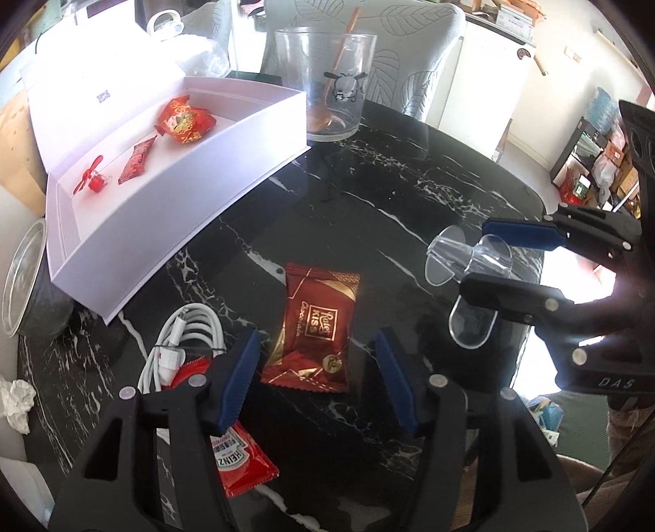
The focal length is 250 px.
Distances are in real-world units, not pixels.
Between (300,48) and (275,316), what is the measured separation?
0.626 feet

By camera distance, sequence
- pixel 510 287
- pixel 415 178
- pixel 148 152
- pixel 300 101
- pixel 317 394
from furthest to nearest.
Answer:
pixel 148 152, pixel 415 178, pixel 300 101, pixel 317 394, pixel 510 287

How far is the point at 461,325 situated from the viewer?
4.34 inches

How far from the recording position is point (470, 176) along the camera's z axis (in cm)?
20.8

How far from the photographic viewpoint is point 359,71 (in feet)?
0.515

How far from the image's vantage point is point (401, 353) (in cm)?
9.3

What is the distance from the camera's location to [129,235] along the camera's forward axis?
11.6cm

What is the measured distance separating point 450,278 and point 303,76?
18.1 centimetres

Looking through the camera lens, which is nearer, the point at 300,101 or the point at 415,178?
the point at 300,101

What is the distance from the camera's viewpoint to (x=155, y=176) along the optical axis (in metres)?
0.112

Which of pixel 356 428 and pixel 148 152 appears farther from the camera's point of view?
pixel 148 152

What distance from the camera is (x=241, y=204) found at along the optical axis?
0.179 meters

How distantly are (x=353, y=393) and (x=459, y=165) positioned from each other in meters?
0.234

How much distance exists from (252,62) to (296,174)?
0.557m

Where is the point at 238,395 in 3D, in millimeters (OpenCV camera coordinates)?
(-30, 50, 81)

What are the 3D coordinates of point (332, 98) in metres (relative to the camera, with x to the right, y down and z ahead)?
(0.011, -0.135, 0.175)

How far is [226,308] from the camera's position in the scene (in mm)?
137

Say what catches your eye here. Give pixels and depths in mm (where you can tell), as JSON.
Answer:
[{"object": "slim sachet", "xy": [137, 160], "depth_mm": 201}, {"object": "dark red chocolate packet", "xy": [315, 327], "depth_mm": 124}, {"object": "coiled white cable", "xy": [183, 335]}, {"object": "open white gift box", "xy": [229, 135], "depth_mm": 139}, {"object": "small red fan", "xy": [92, 180]}, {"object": "Heinz ketchup sachet", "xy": [240, 458], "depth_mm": 86}]
